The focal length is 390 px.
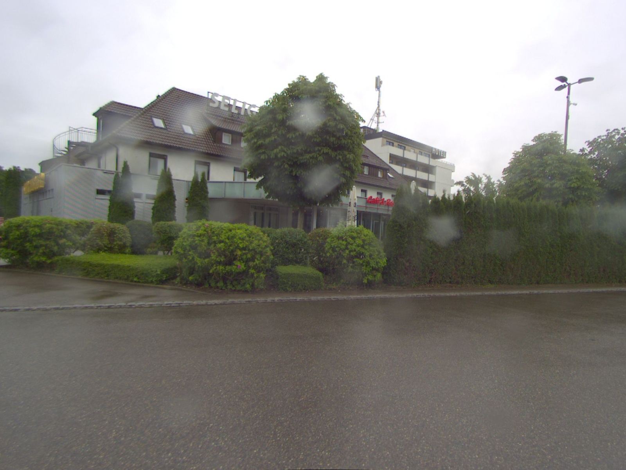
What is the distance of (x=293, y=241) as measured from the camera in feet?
38.4

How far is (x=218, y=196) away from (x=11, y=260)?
13.5 m

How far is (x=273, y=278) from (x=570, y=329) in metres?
11.8

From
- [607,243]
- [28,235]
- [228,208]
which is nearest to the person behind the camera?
[28,235]

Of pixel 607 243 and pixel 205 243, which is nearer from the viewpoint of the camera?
pixel 205 243

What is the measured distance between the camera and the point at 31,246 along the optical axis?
36.1 feet

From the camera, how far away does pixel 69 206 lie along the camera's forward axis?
1951cm

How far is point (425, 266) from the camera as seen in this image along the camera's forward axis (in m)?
11.9

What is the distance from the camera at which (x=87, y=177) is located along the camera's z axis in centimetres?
1997

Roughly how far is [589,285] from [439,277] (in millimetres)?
5650

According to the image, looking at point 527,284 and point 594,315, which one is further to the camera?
point 594,315

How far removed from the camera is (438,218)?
12073mm

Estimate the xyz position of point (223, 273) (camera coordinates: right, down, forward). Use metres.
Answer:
(-2.24, 0.93, 9.72)

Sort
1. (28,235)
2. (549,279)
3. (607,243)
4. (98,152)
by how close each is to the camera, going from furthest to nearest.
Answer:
(98,152), (607,243), (549,279), (28,235)

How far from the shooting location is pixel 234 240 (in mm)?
9574

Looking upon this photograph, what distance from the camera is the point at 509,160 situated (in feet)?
63.6

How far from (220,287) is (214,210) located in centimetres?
1572

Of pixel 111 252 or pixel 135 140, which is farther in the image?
pixel 135 140

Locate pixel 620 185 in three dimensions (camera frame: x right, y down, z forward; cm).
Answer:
(1891, -292, 2297)

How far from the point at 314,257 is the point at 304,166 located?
3338 millimetres

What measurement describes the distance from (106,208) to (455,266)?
609 inches

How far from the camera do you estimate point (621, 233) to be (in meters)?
15.5

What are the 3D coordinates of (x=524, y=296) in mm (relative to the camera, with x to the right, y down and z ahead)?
(7584, 2123, 13480)
